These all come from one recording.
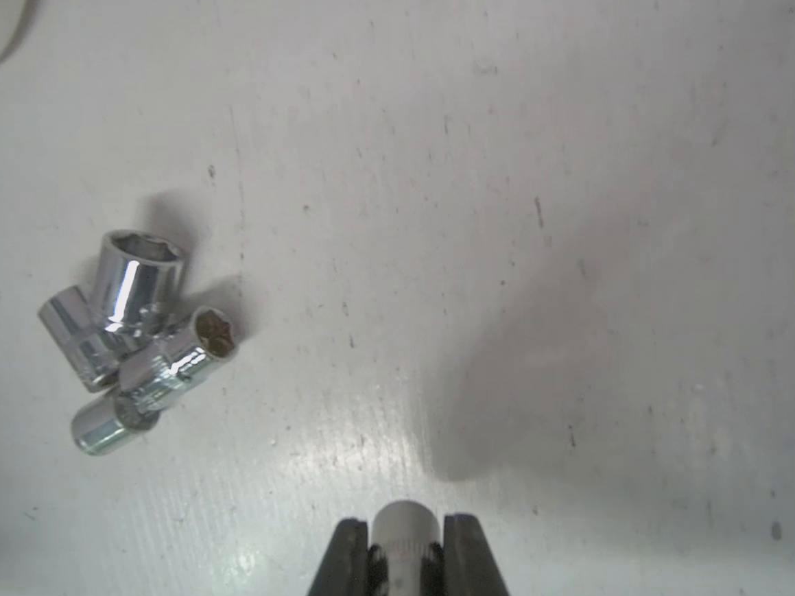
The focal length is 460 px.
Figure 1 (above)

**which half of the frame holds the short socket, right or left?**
Left

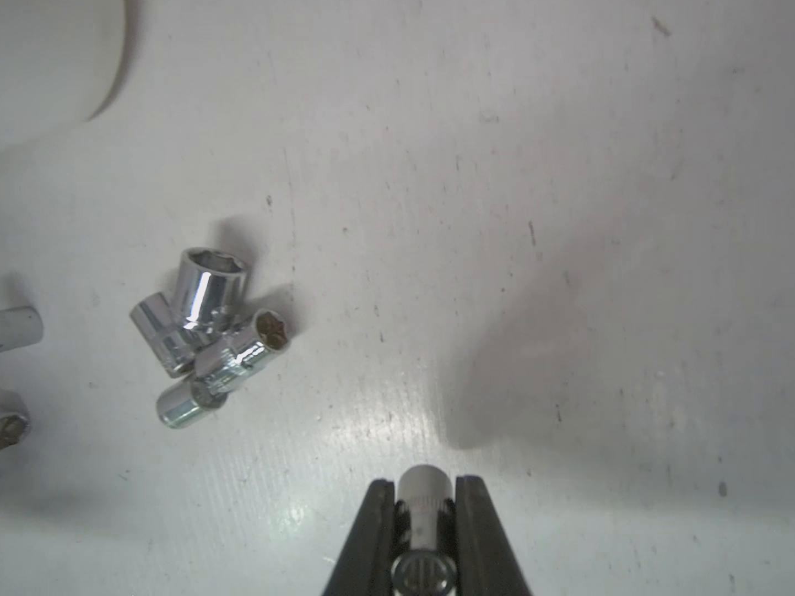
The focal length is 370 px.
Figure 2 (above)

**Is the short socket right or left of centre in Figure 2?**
Left

